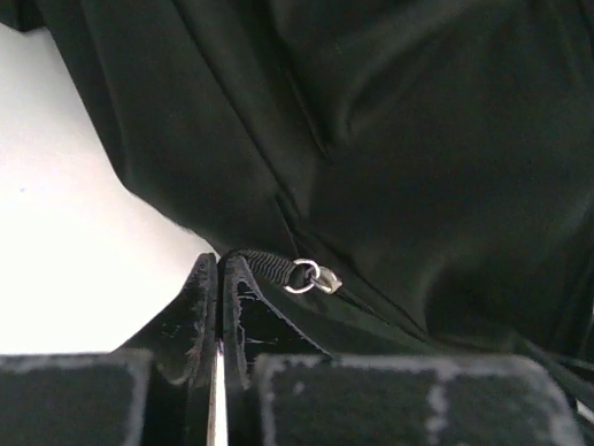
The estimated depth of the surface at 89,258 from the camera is 22.7 cm.
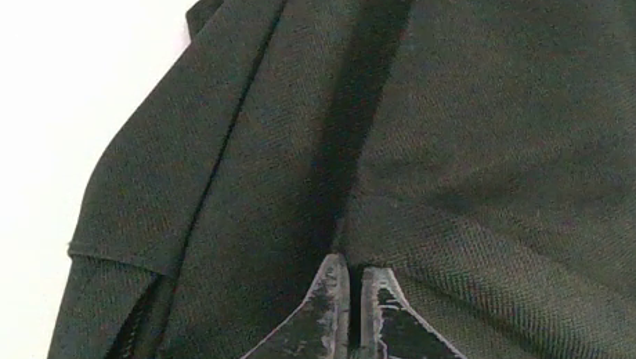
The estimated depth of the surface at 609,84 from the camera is 20.5 cm.
